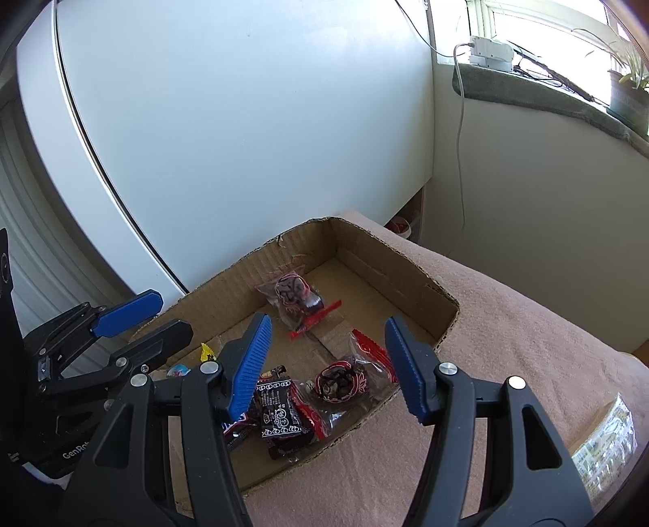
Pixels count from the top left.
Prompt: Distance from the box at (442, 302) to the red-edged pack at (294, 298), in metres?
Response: They're about 0.122 metres apart.

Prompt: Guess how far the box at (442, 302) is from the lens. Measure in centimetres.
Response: Roughly 16.9 centimetres from the viewpoint.

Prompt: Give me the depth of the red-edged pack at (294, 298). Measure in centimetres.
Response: Estimated at 21.4 centimetres.

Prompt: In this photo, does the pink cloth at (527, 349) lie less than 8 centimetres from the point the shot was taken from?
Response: no

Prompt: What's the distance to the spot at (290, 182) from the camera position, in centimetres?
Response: The camera is 28.7 centimetres from the spot at (290, 182).

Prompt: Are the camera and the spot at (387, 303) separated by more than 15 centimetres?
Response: yes

